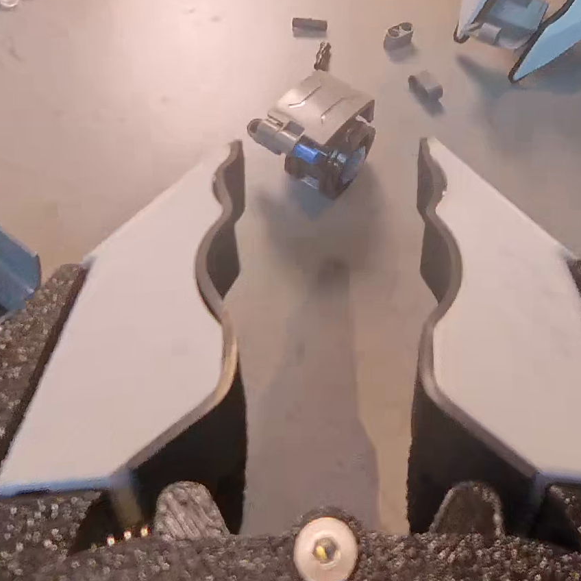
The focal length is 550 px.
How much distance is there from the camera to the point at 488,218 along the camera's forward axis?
3.99 inches

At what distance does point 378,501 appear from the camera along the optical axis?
0.549 feet

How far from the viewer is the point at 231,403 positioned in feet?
0.245

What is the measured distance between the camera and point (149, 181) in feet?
0.670

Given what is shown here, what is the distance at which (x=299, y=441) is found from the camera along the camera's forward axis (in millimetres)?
172

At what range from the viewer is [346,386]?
179 millimetres

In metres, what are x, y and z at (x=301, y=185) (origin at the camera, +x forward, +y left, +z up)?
(0.208, -0.005, 0.042)

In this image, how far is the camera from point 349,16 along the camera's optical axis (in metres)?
0.248

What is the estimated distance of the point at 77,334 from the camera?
85 mm

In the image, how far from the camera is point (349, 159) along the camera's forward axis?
18.7cm
